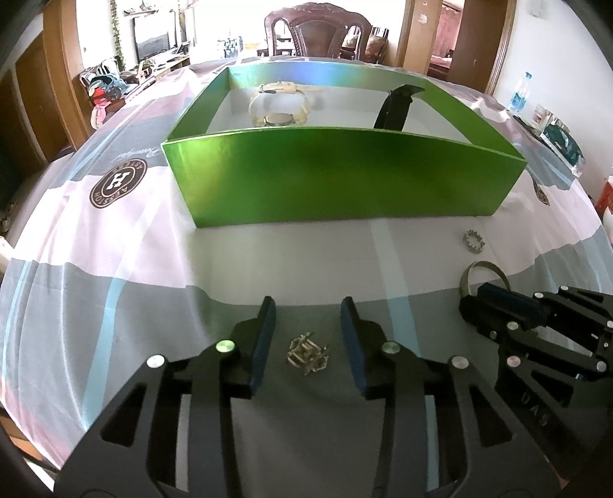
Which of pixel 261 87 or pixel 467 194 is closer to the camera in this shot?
pixel 467 194

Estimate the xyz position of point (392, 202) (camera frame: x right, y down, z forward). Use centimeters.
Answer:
(6.1, -2.9, 16.0)

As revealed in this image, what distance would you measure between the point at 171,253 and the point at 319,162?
117mm

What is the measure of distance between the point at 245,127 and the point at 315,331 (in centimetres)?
23.6

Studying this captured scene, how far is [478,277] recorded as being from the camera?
0.147 metres

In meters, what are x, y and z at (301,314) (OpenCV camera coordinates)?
(-0.003, 0.041, 0.129)

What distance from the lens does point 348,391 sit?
104 millimetres

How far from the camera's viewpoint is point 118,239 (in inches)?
5.94

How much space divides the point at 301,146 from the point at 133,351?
0.157 metres

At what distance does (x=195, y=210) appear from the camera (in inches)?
5.70

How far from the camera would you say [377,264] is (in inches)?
5.96

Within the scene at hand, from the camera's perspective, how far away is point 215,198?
138 mm

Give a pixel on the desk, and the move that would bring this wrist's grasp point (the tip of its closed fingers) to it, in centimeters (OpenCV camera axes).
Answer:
(115, 307), offset (-13.2, 1.0, -1.2)

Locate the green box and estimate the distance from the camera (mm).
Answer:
[345, 180], 140 mm

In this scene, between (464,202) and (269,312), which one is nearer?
(269,312)

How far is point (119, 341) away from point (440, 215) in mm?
260

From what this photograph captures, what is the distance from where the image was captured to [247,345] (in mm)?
80

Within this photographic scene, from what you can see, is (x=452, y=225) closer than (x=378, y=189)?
No

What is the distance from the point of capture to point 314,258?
0.498ft
